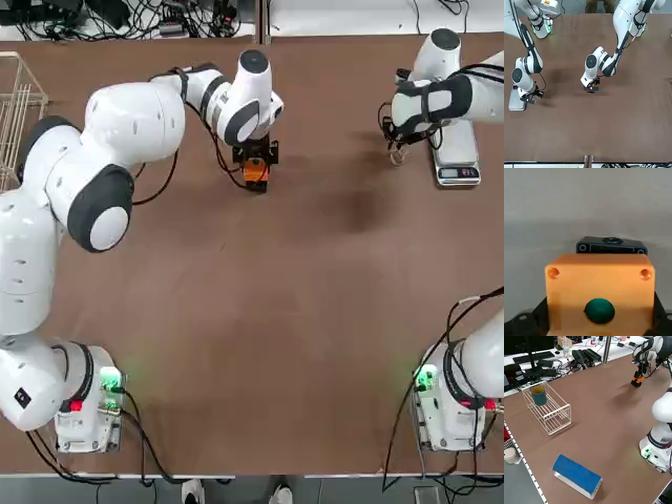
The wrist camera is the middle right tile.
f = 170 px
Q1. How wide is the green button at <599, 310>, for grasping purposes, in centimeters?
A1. About 2.0 cm.

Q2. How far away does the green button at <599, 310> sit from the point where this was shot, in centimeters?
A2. About 11.7 cm.

